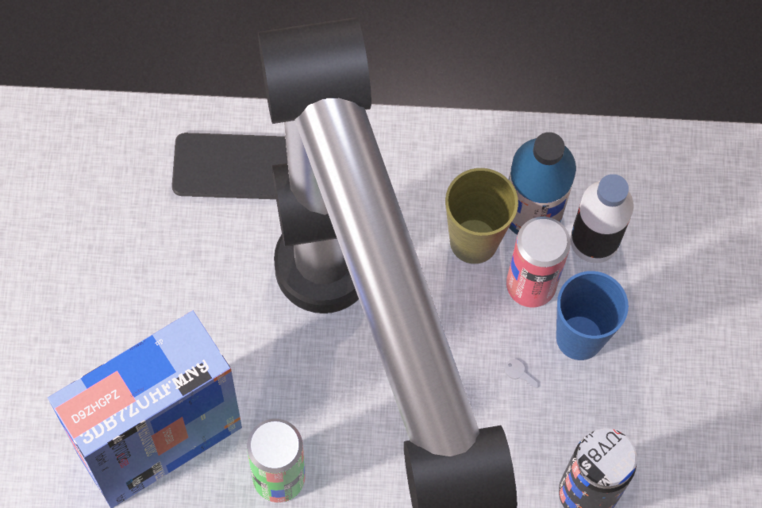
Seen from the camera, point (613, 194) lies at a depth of 186 centimetres.
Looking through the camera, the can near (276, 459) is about 177 centimetres away.
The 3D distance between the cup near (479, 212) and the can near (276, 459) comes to 38 centimetres.
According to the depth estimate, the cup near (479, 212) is 198 centimetres from the camera.
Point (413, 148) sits 203 centimetres from the camera.
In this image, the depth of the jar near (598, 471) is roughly 175 centimetres.
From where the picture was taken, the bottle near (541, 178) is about 187 centimetres away.
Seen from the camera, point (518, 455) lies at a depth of 191 centimetres.
